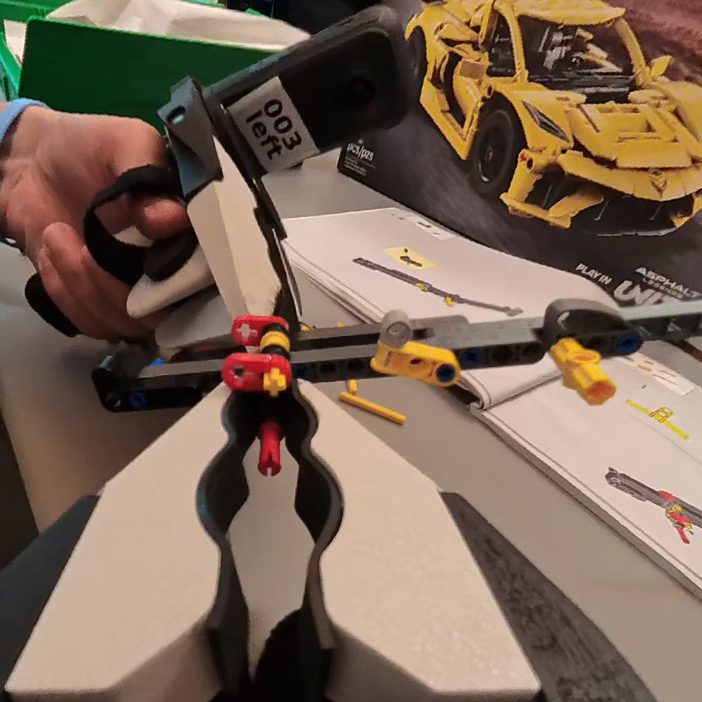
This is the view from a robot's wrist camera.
Between point [208, 595] and point [279, 528], the nearer to the camera turns out to be point [208, 595].
Between point [366, 127] and point [673, 456], the distance is two hundred sixty-one millimetres.
The distance separating point [208, 595] and point [609, 685] is roughly fifty-two millimetres.
Looking through the camera, point [609, 685] is about sixty-three millimetres away.
The camera sees point [366, 127] at a depth of two hundred seventy-four millimetres.
From point [279, 528] to point [17, 69] it is four hundred eighty-eight millimetres.
Measured from the camera, point [151, 11] is four hundred seventy-one millimetres away.
